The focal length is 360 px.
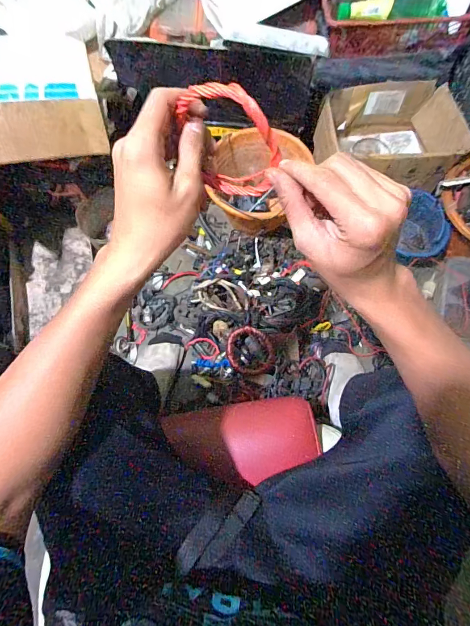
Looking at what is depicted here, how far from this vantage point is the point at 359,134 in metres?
0.950

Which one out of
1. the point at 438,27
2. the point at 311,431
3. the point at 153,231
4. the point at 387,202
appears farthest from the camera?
the point at 438,27

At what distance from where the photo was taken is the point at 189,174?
0.880 ft

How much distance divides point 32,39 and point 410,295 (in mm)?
921

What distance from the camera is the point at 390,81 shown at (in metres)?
0.855

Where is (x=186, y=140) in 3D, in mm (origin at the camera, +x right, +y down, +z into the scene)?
(-37, -133, 274)

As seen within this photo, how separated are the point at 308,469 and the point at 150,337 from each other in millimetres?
510

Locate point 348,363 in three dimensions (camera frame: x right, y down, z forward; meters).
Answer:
(0.253, 0.113, 0.791)

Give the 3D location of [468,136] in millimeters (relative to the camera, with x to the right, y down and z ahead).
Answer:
(516, -389, 785)

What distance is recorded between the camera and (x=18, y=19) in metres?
0.772

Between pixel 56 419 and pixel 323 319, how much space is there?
632mm

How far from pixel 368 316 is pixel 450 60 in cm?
88.5

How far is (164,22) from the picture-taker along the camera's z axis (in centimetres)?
81.7

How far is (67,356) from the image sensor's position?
0.924 ft

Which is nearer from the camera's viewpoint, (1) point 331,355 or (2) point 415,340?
(2) point 415,340

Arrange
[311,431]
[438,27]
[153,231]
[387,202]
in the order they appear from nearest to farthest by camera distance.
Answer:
[387,202] → [153,231] → [311,431] → [438,27]

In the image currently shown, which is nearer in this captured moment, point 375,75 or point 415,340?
point 415,340

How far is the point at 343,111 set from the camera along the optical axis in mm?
879

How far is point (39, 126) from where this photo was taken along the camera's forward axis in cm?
64.1

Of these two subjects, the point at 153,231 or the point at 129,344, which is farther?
the point at 129,344

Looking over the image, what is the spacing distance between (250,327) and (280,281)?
155 mm

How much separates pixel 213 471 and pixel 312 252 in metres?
0.385

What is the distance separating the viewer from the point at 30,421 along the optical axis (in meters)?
0.284
